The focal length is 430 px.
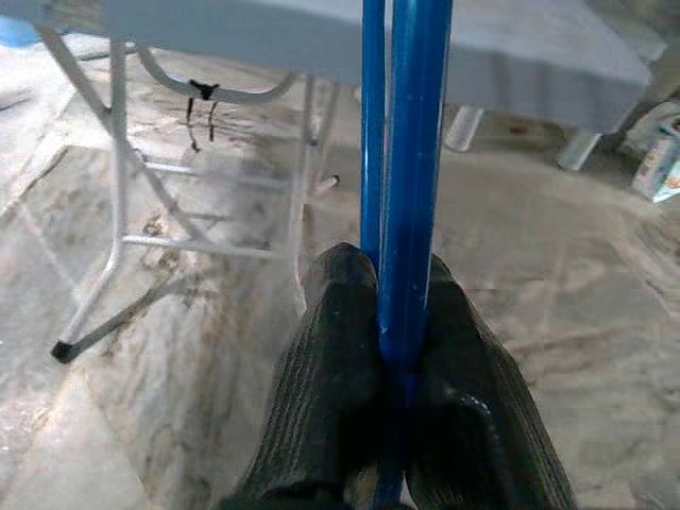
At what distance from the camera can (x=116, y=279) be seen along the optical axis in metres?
0.92

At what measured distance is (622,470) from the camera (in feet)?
2.81

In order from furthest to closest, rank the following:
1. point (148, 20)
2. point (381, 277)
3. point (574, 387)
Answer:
point (574, 387)
point (148, 20)
point (381, 277)

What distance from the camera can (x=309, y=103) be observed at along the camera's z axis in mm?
741

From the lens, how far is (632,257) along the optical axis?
1.27m

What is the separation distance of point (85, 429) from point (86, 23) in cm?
71.3

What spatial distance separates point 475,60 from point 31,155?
1.19m

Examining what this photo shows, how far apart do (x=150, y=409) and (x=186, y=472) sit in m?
0.13

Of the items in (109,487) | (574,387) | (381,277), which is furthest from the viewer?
(574,387)

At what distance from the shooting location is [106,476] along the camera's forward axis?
0.70m

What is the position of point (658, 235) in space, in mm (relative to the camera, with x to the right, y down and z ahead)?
(1014, -47, 1362)

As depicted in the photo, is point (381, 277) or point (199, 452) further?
point (199, 452)

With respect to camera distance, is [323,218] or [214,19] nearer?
[214,19]

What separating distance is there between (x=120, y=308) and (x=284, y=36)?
0.78 meters

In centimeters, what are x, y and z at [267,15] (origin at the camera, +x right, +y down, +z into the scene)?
(-4.3, -14.0, 25.7)

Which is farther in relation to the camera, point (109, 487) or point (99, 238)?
point (99, 238)

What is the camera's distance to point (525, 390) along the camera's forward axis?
0.06 metres

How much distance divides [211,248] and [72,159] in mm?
542

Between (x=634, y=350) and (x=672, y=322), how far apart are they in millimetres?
185

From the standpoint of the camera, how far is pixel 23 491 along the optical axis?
0.67 m

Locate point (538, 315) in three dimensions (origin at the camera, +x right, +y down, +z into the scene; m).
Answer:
(0.493, 0.160, 1.063)

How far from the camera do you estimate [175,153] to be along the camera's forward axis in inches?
46.84

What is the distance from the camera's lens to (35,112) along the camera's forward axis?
118.9 centimetres
